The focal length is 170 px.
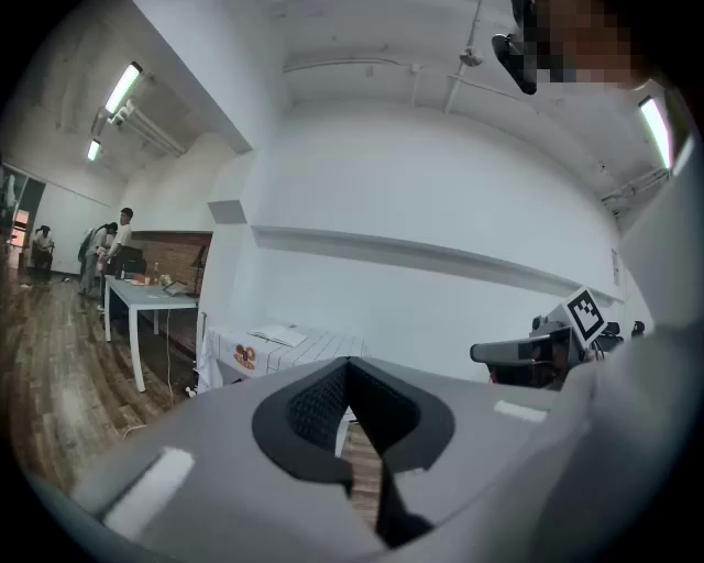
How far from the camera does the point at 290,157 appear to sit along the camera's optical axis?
4.094ft

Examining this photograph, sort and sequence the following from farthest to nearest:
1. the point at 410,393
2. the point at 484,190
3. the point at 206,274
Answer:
the point at 206,274
the point at 484,190
the point at 410,393

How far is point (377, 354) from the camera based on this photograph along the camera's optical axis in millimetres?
1151

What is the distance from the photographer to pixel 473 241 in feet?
3.319

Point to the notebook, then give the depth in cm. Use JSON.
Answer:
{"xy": [277, 335], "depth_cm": 83.4}

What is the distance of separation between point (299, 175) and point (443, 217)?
117.0 cm

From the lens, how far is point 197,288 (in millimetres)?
1295

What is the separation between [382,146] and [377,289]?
119.5 centimetres

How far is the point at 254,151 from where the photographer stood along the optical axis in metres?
1.102

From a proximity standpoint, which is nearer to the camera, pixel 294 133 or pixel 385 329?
pixel 385 329

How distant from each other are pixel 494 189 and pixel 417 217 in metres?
0.808

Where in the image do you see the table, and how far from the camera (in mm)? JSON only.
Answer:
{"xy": [289, 354], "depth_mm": 686}

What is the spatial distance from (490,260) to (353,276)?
3.475ft

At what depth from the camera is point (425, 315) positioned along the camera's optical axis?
3.764ft

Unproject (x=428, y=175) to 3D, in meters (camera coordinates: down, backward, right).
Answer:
(-0.807, -1.097, 0.614)

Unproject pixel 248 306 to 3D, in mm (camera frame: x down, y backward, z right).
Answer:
(234, -1291, -871)

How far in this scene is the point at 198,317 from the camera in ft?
3.688

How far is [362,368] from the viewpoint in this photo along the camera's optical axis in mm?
94

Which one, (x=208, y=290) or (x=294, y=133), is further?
(x=294, y=133)
